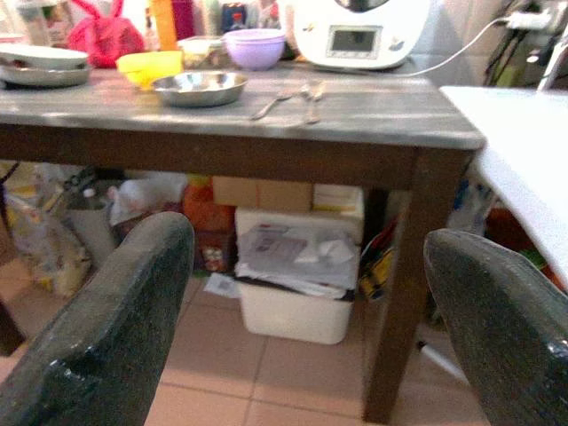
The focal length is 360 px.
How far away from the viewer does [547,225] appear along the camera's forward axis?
1.011 ft

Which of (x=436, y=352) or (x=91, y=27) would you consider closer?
(x=91, y=27)

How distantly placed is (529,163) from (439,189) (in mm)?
144

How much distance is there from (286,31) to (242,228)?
597mm

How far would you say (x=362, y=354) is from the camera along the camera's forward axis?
102.3 centimetres

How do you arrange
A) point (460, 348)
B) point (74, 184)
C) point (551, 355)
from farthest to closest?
point (74, 184) → point (460, 348) → point (551, 355)

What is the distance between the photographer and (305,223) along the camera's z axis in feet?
3.576

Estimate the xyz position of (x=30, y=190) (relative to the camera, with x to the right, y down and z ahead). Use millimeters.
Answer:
(-796, -60, 1098)

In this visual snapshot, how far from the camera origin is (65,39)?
1075 millimetres

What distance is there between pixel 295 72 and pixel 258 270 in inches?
19.52

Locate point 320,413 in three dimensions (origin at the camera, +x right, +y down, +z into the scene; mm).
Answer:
(82, 504, 879)

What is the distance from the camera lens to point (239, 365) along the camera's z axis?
99.4 centimetres

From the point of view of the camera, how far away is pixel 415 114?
0.527m

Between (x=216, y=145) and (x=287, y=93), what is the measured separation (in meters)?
0.193

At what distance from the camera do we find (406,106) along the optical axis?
56.7cm

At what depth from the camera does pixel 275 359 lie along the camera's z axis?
3.312ft

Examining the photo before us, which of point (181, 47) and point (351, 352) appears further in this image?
point (351, 352)

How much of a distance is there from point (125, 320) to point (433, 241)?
3.05 inches

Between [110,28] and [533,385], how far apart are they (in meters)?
1.060

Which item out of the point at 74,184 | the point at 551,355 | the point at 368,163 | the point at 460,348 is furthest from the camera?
the point at 74,184

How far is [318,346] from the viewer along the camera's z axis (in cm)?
104.7

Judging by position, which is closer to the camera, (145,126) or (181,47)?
(145,126)

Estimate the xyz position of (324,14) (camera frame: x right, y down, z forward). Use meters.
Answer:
(0.087, -0.460, 0.840)
